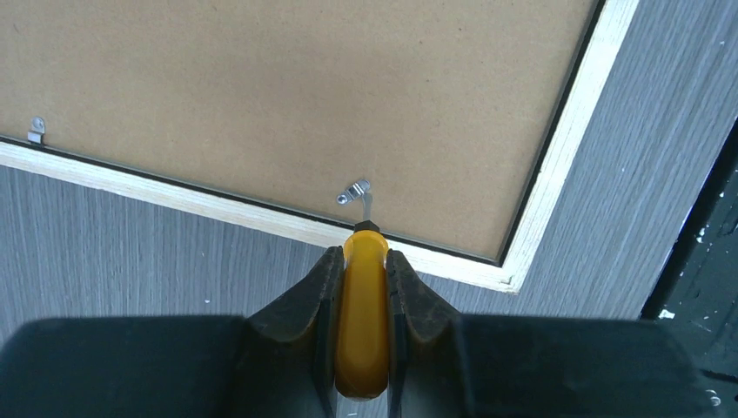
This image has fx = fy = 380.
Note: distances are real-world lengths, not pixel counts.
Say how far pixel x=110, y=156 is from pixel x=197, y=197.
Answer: 58 millimetres
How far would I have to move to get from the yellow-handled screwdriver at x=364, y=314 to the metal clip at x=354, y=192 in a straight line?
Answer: 146 millimetres
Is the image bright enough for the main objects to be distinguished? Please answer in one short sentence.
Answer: Yes, the lighting is sufficient for the main objects to be clearly distinguished.
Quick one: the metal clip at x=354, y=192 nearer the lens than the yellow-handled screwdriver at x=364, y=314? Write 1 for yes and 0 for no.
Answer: 0
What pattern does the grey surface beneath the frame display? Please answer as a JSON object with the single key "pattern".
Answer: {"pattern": "fine streaks resembling wood grain"}
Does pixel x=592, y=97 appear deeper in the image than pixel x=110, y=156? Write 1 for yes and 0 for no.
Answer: 0
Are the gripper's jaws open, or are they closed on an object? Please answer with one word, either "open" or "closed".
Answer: Closed
